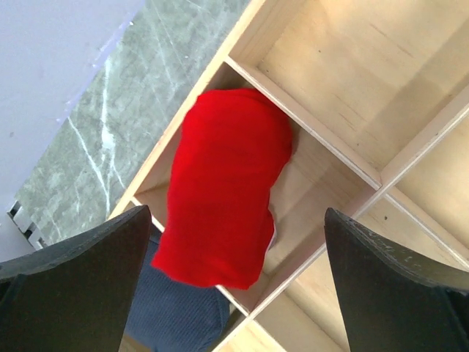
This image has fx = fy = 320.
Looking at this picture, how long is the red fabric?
about 0.110 metres

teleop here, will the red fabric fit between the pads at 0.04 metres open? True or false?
false

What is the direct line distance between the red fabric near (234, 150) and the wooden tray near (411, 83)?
about 0.111 metres

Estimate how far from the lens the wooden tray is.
about 0.184 metres

